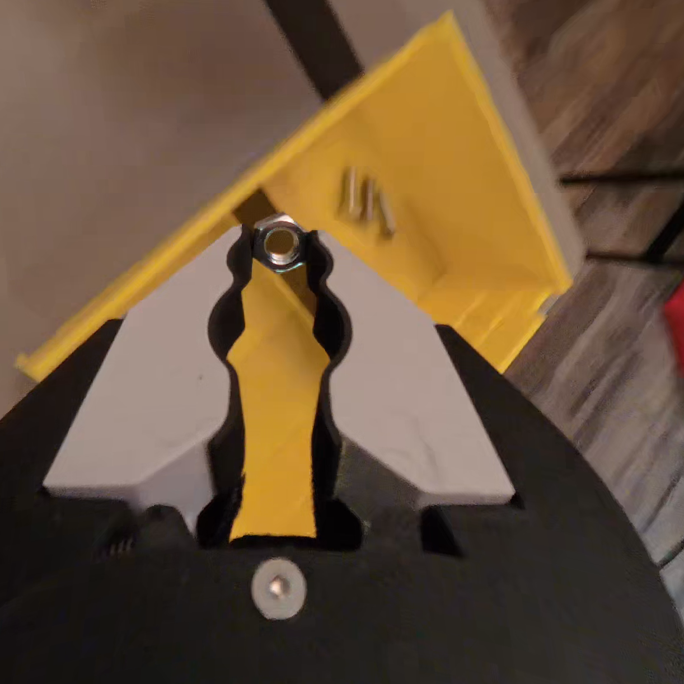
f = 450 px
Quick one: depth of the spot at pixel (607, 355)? 202.2 cm
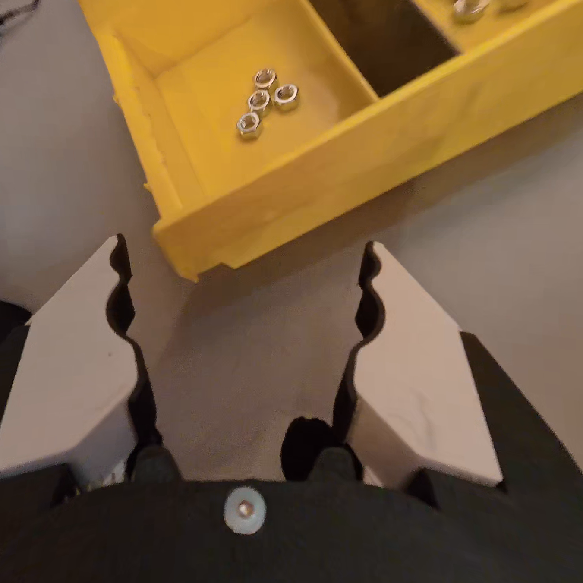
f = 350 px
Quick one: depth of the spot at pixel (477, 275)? 20.5 cm
